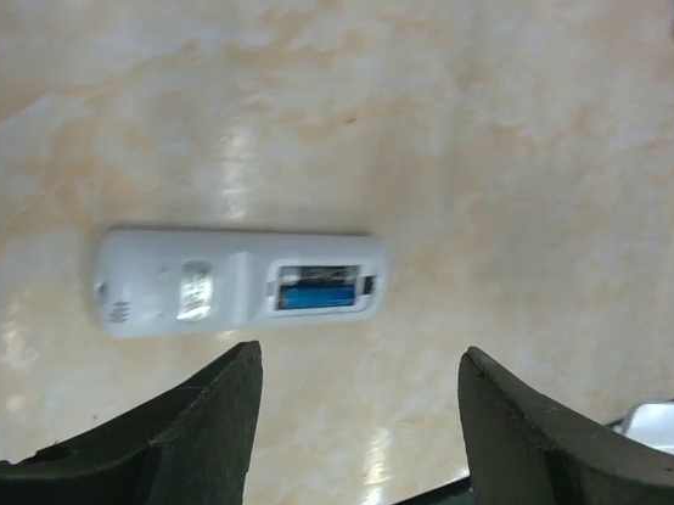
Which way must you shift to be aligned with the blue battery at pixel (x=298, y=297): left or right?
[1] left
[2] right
[1]
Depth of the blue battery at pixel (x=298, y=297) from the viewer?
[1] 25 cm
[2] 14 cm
[1]
